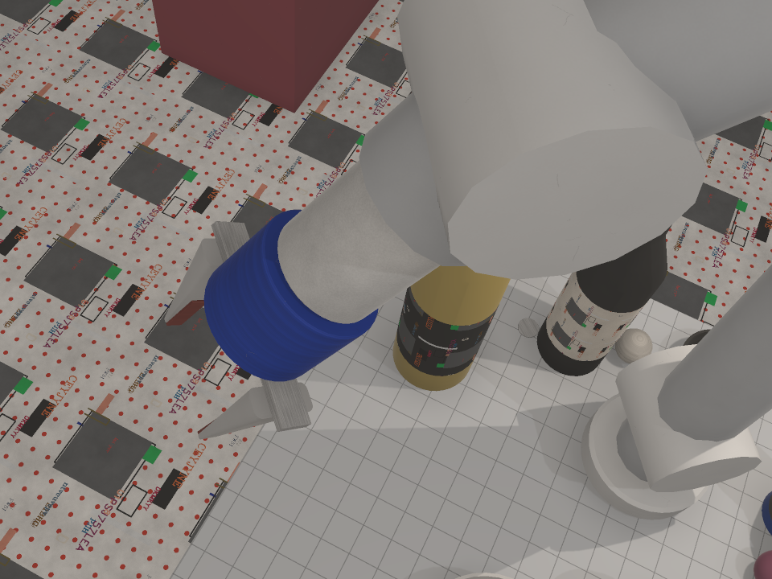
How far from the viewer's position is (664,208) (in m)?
0.327

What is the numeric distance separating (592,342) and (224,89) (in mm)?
1595

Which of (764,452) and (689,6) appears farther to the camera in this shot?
(764,452)

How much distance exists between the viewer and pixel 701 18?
286 mm

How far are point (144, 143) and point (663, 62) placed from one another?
6.376ft

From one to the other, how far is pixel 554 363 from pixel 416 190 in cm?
60.8

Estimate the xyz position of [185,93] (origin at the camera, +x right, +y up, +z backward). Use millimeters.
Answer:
(-522, 510, -2175)

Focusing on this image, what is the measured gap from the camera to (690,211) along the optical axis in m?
2.146

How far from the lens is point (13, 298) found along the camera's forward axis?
1.842 metres

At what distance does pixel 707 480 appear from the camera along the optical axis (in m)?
0.777

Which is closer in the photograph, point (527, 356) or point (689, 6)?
point (689, 6)

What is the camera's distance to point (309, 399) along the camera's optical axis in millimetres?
470

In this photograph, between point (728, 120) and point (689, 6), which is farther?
point (728, 120)

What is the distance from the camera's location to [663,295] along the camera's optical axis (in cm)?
201.3

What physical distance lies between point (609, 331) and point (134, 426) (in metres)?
1.190

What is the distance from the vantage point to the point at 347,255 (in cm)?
38.1

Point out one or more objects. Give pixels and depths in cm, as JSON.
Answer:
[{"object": "coin", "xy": [528, 327], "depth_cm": 94.5}, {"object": "bottle", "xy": [600, 308], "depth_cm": 79.4}]

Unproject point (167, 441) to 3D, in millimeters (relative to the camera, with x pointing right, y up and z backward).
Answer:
(-449, -313, -1718)
